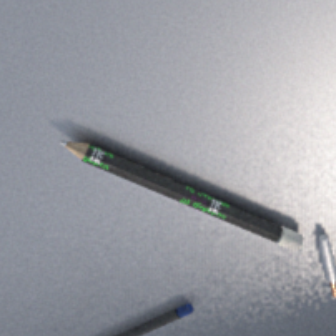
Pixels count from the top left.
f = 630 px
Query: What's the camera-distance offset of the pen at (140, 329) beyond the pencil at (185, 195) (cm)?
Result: Depth difference is 8.8 cm.
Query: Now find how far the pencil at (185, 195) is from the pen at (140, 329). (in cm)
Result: Approximately 13.4 cm.
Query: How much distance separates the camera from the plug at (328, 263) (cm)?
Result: Close to 36.7 cm.
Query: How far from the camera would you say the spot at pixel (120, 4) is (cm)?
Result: It's about 28.6 cm away.
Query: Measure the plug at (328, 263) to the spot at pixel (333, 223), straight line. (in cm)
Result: Roughly 2.7 cm in a straight line.
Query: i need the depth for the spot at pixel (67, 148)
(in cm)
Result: Around 34.2 cm.
